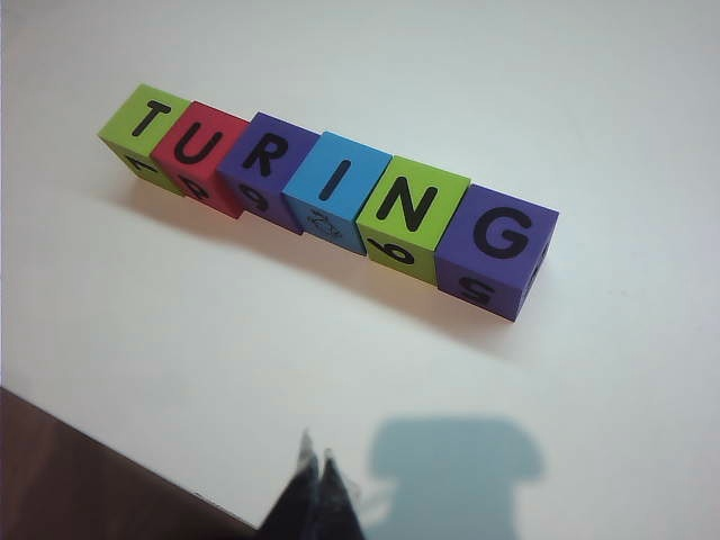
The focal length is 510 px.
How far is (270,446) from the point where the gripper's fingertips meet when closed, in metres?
0.218

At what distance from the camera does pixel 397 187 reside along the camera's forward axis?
0.981ft

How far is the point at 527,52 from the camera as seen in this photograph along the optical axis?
1.279 feet

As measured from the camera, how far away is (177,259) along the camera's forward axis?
365 mm

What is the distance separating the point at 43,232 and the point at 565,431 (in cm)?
39.4

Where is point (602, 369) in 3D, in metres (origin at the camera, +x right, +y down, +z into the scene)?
(0.131, 0.056, 0.285)

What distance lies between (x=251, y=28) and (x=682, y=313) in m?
0.403

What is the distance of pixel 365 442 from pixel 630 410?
0.144m

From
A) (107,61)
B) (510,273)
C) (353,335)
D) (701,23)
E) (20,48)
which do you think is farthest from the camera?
(20,48)

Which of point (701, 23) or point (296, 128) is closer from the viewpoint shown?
point (296, 128)

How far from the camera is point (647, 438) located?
0.267 meters

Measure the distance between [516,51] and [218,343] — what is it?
1.006 feet

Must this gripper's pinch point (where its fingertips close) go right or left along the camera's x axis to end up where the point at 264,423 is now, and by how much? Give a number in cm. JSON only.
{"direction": "left", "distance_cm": 5.1}

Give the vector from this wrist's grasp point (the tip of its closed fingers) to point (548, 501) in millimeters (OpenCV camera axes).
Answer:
(102, 82, 167)

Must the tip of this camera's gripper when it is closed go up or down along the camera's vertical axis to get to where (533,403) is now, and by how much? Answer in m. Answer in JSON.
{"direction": "down", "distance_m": 0.038}

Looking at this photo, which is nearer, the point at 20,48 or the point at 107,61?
the point at 107,61

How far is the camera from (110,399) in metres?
0.328

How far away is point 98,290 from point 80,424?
9.3 cm

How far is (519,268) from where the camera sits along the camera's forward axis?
26.5 cm

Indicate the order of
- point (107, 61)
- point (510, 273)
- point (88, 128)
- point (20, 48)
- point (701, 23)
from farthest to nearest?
point (20, 48)
point (107, 61)
point (88, 128)
point (701, 23)
point (510, 273)

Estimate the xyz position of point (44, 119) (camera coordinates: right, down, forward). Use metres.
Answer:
(-0.284, -0.131, 0.452)

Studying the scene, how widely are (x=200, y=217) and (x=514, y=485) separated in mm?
273

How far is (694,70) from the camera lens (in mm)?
357

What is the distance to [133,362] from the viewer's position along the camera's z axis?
0.336 m

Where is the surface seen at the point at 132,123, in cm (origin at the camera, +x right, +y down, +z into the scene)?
(-16.3, -10.1, 35.8)

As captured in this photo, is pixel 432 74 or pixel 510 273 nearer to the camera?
pixel 510 273

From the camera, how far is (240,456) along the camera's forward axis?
29.9 cm
